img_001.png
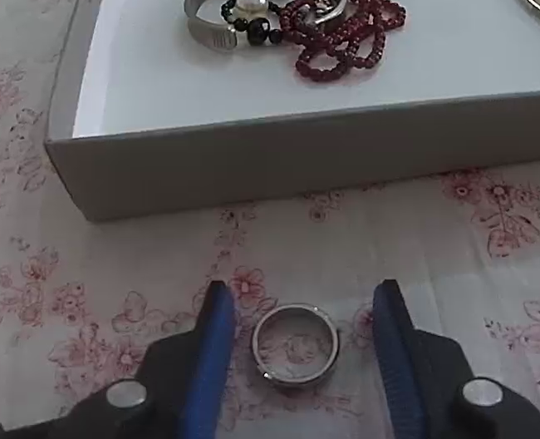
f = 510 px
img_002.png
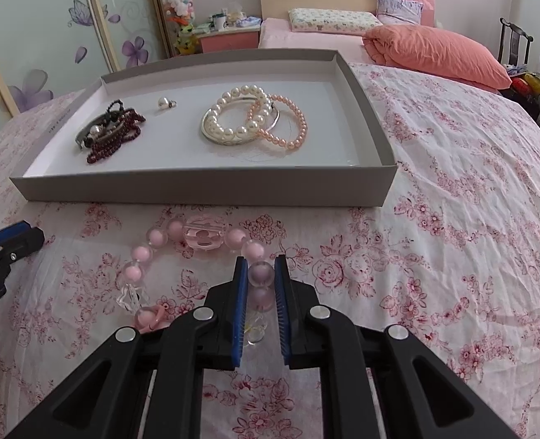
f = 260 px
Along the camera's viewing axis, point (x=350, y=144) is 18.4 centimetres out.
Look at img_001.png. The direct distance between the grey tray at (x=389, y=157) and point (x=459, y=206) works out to 2.8 centimetres.
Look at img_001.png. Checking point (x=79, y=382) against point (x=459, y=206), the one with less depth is point (x=79, y=382).
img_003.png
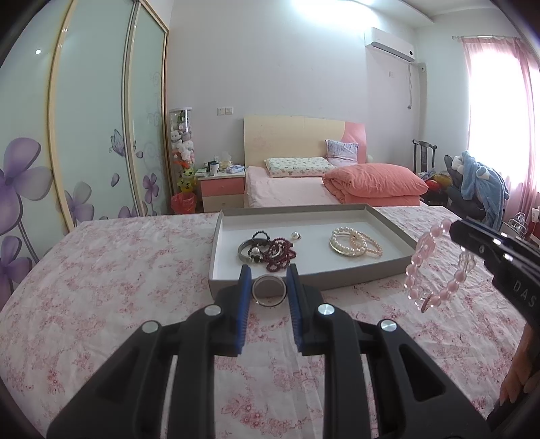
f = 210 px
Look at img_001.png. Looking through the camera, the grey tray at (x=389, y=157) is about 13.7 centimetres away.
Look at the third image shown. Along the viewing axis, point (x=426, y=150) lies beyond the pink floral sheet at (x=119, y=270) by 172.7 centimetres.
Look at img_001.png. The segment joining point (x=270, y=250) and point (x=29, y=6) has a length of 18.9 centimetres.
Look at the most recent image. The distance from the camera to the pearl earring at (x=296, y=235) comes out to 36.1 centimetres.
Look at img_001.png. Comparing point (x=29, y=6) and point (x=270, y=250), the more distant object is point (x=29, y=6).
